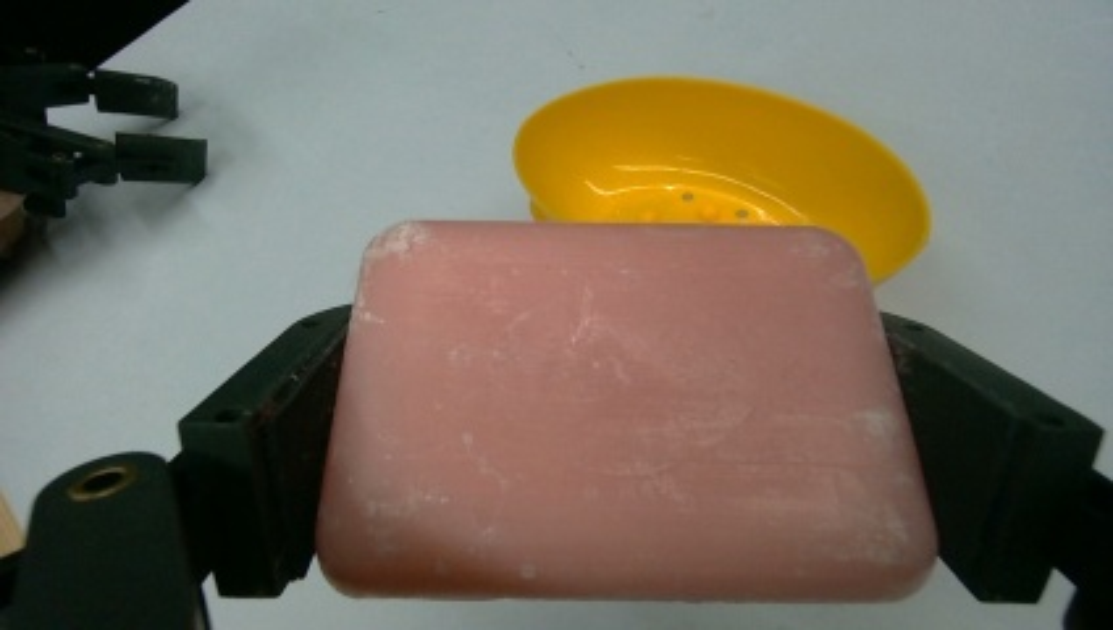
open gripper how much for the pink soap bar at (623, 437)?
roughly 50 mm
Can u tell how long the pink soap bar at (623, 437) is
roughly 74 mm
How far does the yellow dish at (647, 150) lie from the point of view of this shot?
roughly 208 mm
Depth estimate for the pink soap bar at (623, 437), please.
roughly 71 mm
